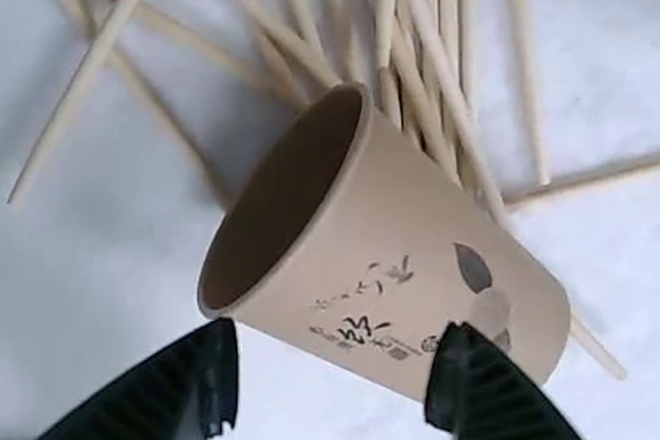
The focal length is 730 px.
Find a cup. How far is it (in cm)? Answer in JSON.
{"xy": [350, 251], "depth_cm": 16.2}
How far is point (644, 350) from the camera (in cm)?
26.5
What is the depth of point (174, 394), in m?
0.113
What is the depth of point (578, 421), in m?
0.269
